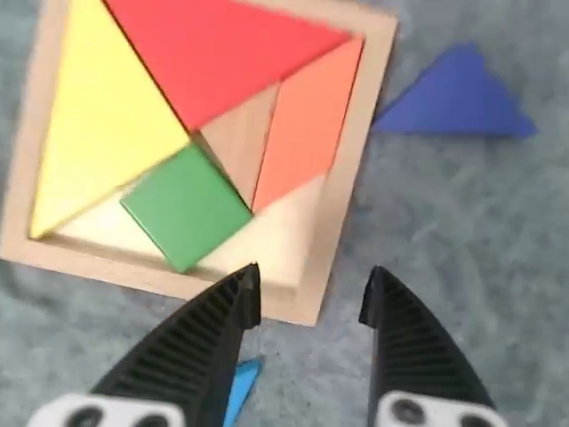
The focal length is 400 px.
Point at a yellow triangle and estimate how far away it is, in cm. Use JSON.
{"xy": [99, 132], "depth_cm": 14.7}
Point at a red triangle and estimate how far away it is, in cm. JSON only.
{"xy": [212, 49], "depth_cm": 14.5}
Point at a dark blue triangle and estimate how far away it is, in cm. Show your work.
Pixel: (453, 99)
Endpoints: (454, 134), (456, 44)
Span in pixels = √((456 − 454)² + (134 − 44)²) = 90 px
Physical span ≈ 3.2 cm
Depth = focal length × physical span / span in pixels = 400 × 3.2 / 90 = 14.2 cm
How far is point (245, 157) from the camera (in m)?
0.15
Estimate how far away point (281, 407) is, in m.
0.17
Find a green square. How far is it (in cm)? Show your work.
Pixel: (186, 209)
Endpoints: (154, 167), (217, 246)
Span in pixels = √((217 − 154)² + (246 − 167)²) = 101 px
Physical span ≈ 3.8 cm
Depth = focal length × physical span / span in pixels = 400 × 3.8 / 101 = 15.0 cm
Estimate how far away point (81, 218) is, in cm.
15.6
